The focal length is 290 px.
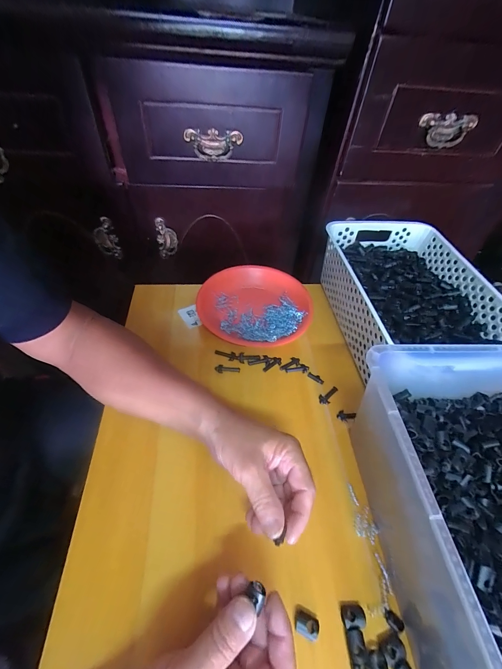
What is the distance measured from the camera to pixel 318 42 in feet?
1.295

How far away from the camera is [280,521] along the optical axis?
0.254 metres

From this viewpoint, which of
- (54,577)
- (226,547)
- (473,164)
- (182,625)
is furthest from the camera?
(473,164)

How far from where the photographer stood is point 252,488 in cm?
26.2

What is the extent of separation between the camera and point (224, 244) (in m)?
0.604

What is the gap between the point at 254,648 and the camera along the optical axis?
21.5cm

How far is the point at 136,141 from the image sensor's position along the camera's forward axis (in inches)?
17.93

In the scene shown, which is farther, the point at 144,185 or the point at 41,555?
the point at 144,185

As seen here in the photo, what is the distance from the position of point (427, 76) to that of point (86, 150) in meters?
0.537

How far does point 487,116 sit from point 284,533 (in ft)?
2.073

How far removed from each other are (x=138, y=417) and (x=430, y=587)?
342mm

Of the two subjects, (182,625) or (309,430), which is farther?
(309,430)

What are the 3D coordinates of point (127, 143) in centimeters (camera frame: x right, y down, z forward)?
(-19.6, -30.3, 46.1)

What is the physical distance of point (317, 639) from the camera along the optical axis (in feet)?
0.825

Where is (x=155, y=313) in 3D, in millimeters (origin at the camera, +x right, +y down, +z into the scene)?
(-215, -47, 655)

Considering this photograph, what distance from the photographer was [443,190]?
1.720 feet

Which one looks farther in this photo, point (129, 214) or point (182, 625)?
point (129, 214)

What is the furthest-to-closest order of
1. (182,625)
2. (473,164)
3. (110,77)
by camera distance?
(473,164)
(110,77)
(182,625)

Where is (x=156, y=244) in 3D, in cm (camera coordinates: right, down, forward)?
(-19.2, -18.4, 59.2)

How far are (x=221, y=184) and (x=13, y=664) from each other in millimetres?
648

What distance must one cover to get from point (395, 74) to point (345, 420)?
1.656ft

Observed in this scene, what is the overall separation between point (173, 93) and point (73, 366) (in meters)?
0.407

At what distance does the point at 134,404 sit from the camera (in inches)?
13.57
